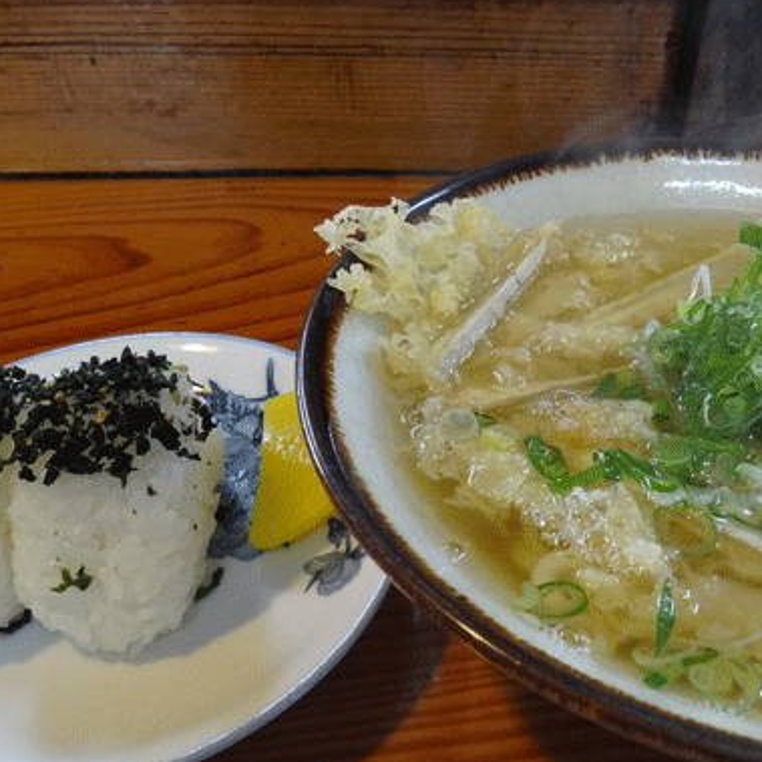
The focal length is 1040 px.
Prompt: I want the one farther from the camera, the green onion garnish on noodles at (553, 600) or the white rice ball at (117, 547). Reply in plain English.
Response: The white rice ball sits farther back.

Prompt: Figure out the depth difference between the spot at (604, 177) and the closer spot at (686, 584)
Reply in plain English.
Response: 9.1 cm.

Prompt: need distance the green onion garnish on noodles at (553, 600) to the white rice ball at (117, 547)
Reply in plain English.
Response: Just about 11.1 cm.

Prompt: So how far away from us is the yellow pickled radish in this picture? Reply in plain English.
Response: Its depth is about 27.4 cm.

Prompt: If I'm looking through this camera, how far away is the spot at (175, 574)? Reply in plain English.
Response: It's about 25.6 cm away.

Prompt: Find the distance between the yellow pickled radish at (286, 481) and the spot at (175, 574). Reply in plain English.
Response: It comes to 3.7 cm.

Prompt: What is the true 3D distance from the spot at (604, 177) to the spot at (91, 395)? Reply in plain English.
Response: About 15.9 cm.

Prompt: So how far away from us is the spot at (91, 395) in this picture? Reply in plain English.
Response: 25.4 cm from the camera.

